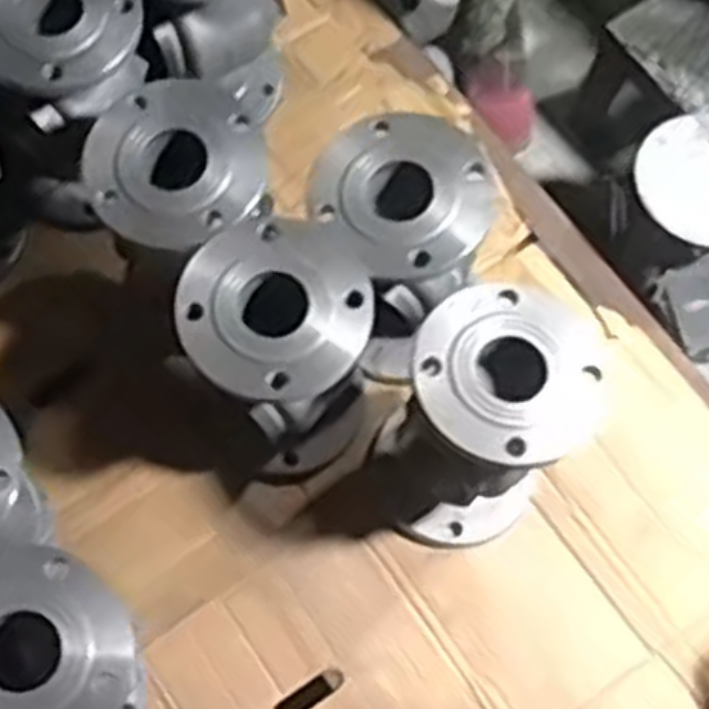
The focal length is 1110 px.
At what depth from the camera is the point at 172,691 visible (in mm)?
1115

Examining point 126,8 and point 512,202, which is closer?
point 126,8

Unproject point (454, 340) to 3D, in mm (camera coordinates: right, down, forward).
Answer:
(88, -11, 1003)

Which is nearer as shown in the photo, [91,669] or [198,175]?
[91,669]

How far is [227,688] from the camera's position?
113.2cm

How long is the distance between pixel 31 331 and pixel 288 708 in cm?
53.2

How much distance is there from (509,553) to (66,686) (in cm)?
54.2

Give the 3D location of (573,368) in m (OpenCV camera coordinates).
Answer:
(0.199, 0.014, 1.028)

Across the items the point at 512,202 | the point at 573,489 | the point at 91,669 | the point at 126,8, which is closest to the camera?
the point at 91,669

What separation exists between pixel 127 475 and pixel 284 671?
27.6cm

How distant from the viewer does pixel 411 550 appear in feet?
4.00

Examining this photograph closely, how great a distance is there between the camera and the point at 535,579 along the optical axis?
1.22m

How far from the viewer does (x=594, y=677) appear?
1182mm

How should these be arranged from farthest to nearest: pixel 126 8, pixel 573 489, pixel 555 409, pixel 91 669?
pixel 573 489
pixel 126 8
pixel 555 409
pixel 91 669

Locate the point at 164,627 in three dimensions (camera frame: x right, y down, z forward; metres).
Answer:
(-0.200, 0.287, 1.141)

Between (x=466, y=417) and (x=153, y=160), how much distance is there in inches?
15.16

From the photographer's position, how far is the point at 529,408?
1.00 meters

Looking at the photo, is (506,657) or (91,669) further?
(506,657)

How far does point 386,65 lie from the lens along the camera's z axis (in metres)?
1.44

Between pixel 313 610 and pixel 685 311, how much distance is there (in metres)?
0.57

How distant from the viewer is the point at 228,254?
1.00 meters

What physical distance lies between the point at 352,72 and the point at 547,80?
0.40 meters

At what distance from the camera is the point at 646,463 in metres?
1.27
